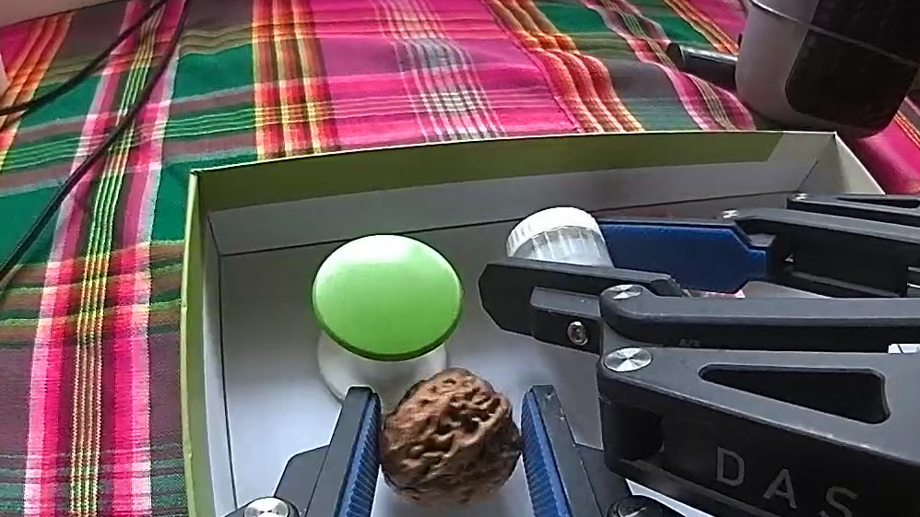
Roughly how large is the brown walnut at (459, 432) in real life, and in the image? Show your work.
True size ≈ 2.8 cm
Endpoints: (406, 496), (495, 390)
Size in pixels = sqrt((495 - 406)^2 + (496 - 390)^2) = 138 px
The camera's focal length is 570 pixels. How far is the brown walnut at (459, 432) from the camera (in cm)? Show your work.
Depth = focal length * true size / size in pixels = 570 * 2.8 / 138 = 11.6 cm
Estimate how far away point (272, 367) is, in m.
0.141
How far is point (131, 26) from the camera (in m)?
0.234
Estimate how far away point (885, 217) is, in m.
0.112
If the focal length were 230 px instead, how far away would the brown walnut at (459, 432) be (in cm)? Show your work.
Depth = focal length * true size / size in pixels = 230 * 2.8 / 138 = 4.7 cm
